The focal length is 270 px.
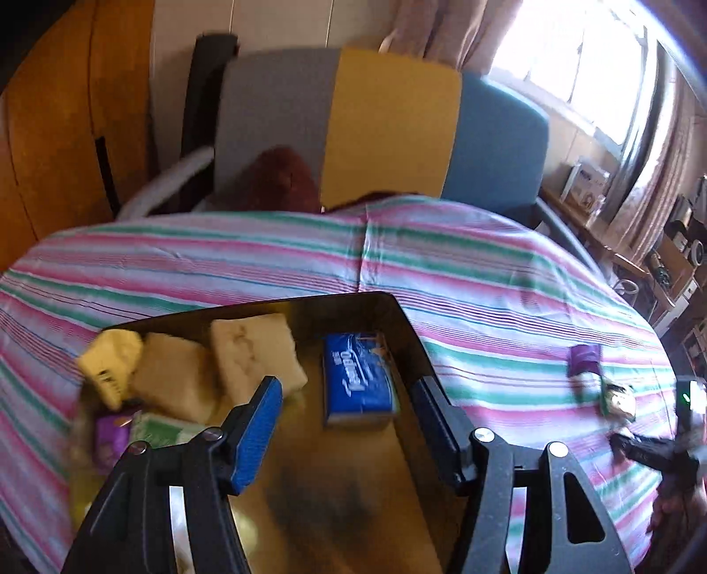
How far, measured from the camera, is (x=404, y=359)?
217 millimetres

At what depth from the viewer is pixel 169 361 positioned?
0.566 ft

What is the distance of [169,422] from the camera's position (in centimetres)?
14.7

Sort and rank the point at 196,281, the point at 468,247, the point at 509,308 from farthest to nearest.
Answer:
1. the point at 468,247
2. the point at 509,308
3. the point at 196,281

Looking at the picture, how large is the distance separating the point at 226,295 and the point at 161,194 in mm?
490

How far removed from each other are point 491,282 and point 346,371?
265 millimetres

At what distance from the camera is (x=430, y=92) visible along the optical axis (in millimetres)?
597

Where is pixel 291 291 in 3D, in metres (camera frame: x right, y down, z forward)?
(-0.062, -0.018, 0.296)

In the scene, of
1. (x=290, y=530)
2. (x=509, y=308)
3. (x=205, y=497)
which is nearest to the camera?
(x=205, y=497)

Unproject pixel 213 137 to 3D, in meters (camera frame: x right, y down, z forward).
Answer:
(-0.471, -0.601, 0.735)

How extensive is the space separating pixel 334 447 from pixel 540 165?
41.35 inches

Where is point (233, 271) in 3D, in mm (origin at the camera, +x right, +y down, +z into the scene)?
(-137, -43, 307)

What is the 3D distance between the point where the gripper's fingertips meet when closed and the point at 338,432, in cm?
9.3

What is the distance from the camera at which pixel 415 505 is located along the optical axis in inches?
6.35

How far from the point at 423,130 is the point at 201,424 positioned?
86.2cm

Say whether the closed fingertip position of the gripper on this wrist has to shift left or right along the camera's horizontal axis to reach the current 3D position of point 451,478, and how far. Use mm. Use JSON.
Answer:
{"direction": "right", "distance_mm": 31}

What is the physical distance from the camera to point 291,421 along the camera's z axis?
0.200 m

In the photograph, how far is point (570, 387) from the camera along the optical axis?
255 millimetres

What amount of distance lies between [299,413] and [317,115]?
0.802 meters

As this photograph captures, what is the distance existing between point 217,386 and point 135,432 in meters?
0.079

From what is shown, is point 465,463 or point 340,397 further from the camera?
point 340,397

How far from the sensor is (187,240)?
0.336 metres

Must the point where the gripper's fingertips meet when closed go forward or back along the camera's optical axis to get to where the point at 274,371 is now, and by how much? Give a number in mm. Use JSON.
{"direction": "forward", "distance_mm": 55}

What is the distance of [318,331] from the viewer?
243 millimetres

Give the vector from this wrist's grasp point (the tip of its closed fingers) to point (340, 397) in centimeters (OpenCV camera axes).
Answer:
(-0.5, 2.9, 5.7)

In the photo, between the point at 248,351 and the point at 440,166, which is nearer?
the point at 248,351
